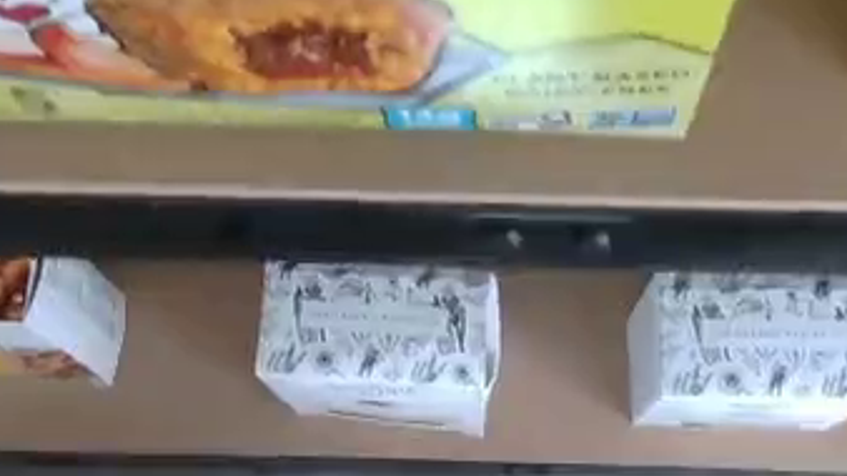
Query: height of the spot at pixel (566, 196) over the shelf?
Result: 0.0 cm
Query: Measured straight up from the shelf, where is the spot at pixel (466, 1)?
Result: 7.1 cm
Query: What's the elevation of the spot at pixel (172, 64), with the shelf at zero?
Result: 4.2 cm
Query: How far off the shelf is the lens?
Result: 31.9 cm
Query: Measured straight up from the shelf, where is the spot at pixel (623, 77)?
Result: 3.7 cm
